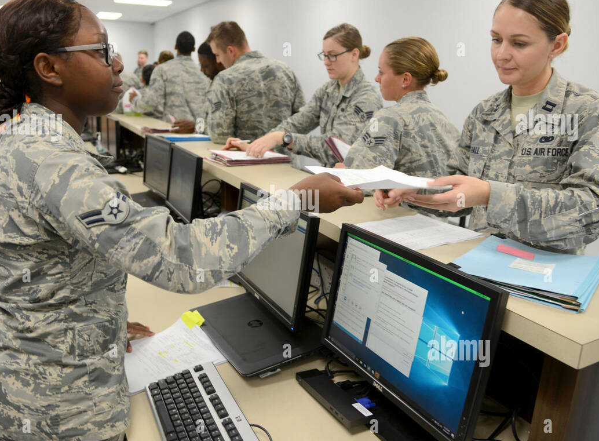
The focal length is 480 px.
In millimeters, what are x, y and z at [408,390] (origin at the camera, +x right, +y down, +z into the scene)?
(209, 327, 924)

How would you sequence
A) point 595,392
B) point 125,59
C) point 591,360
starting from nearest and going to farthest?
point 591,360, point 595,392, point 125,59

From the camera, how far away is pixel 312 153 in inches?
90.5

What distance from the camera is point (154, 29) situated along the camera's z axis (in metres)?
13.5

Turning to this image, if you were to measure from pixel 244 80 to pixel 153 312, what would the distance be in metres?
1.85

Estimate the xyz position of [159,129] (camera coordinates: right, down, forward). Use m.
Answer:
(-0.95, -0.62, 3.24)

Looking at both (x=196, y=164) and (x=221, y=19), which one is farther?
(x=221, y=19)

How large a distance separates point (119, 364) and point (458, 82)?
3965 mm

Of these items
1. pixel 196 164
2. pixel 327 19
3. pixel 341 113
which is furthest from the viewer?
pixel 327 19

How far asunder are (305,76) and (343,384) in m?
5.76

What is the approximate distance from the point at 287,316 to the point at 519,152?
73 centimetres

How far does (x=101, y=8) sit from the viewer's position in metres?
10.7

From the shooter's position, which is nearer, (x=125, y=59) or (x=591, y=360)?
(x=591, y=360)

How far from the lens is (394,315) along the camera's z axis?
0.96 meters

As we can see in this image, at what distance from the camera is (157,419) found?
3.26ft

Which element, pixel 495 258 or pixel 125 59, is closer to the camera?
pixel 495 258

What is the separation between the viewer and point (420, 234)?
3.55 feet

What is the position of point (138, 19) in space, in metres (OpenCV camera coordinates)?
(-4.33, -5.40, 12.89)

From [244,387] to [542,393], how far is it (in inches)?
24.4

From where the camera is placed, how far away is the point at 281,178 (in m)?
1.74

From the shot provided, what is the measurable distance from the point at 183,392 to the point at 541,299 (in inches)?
29.6

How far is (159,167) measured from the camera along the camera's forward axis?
104 inches

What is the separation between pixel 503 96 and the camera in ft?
4.25
